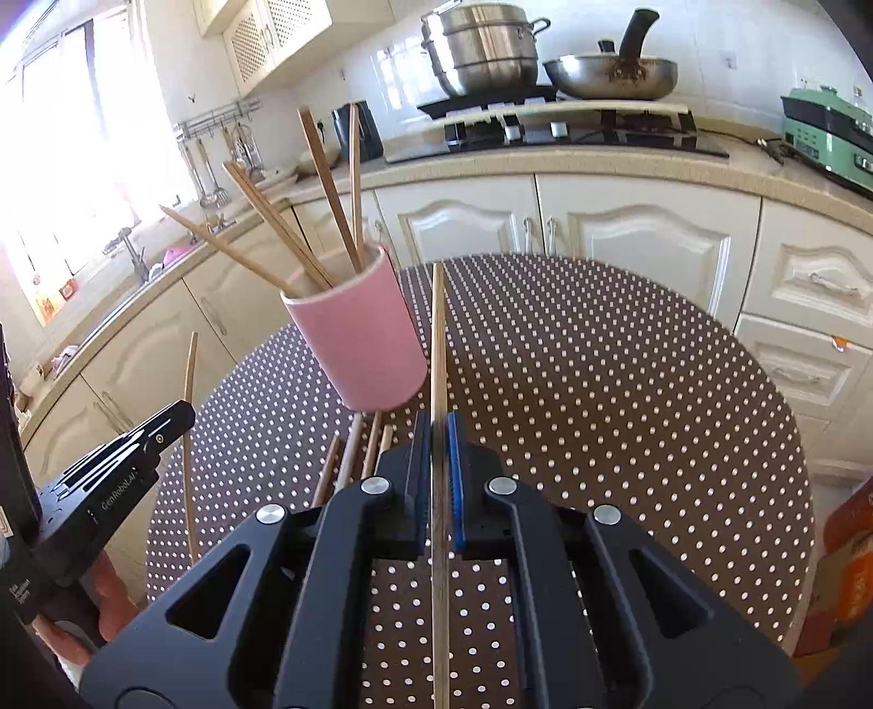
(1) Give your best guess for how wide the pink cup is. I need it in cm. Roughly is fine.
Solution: Approximately 8 cm
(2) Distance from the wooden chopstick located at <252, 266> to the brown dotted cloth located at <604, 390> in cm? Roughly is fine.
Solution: Approximately 27 cm
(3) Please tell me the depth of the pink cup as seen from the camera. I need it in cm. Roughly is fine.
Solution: Approximately 22 cm
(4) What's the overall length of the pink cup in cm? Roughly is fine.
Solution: Approximately 14 cm
